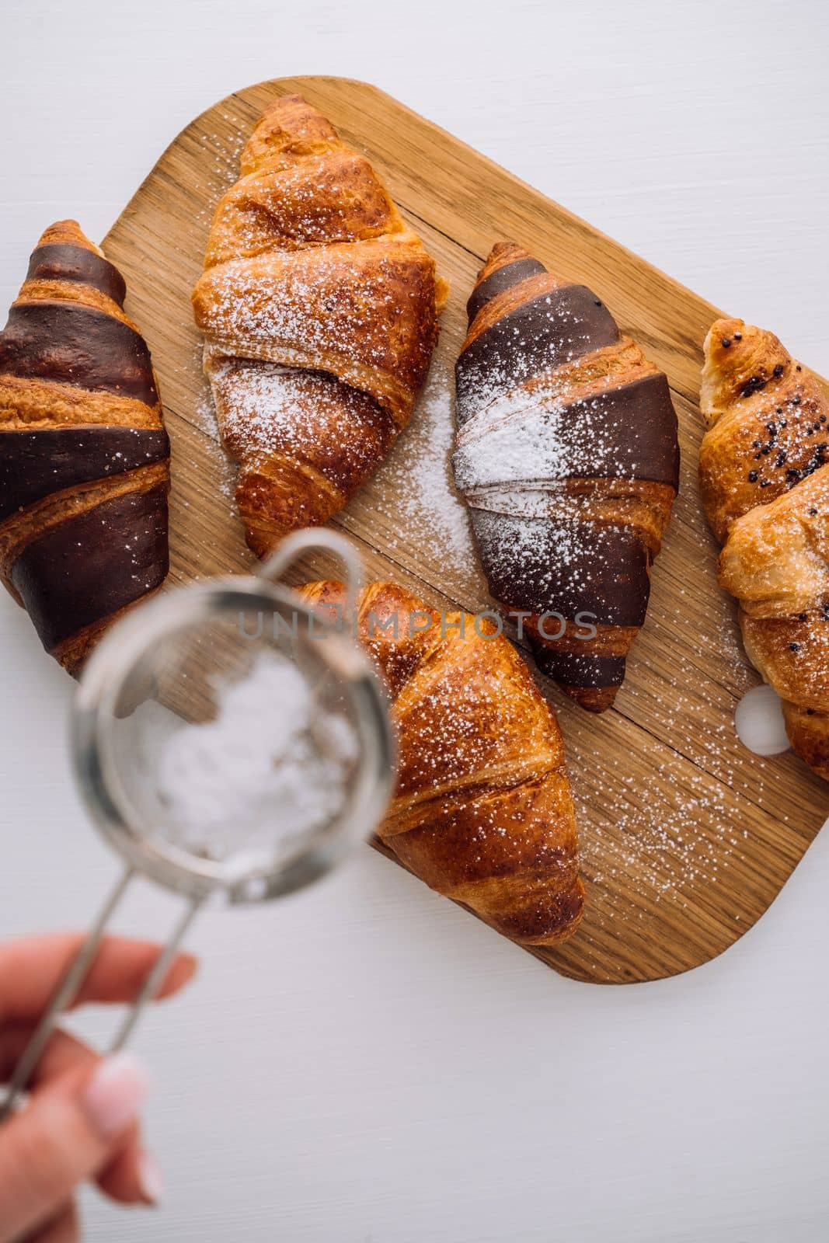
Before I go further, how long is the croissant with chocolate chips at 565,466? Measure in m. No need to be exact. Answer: Approx. 0.14 meters
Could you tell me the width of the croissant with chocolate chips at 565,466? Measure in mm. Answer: Approx. 69 millimeters
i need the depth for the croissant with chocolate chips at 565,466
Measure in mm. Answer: Approx. 396 millimeters
